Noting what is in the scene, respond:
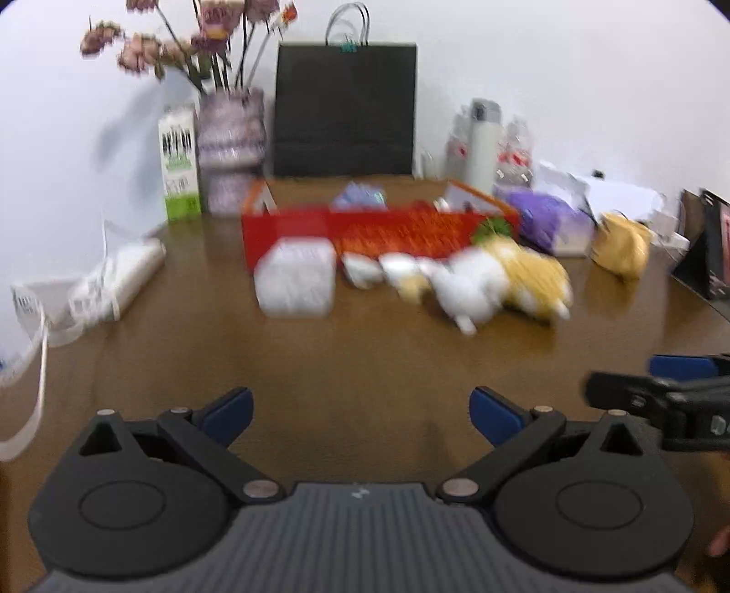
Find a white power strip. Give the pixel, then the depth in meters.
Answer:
[120,278], 0.290 meters

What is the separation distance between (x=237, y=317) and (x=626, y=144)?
1.056 metres

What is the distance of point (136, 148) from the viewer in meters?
0.580

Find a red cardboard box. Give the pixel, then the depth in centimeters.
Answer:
(378,232), 35.5 centimeters

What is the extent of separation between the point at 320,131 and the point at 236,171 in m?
0.165

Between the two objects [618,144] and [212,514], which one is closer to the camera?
[212,514]

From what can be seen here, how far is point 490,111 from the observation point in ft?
1.681

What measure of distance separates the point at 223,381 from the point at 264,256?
16.8 centimetres

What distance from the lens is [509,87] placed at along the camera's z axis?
1.969ft

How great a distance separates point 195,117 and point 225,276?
38.0cm

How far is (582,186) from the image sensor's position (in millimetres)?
427

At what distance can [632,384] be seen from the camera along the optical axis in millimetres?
124

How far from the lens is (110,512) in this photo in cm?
4.1

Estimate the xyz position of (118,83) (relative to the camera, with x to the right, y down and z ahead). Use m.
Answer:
(-0.551, -0.501, 0.491)

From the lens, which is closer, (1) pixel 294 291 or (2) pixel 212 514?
(2) pixel 212 514

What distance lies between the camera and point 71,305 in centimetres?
25.7

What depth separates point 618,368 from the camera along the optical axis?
0.229 meters

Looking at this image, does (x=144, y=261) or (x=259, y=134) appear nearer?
(x=144, y=261)

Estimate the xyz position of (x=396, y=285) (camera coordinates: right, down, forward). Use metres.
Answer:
(0.034, -0.020, 0.339)
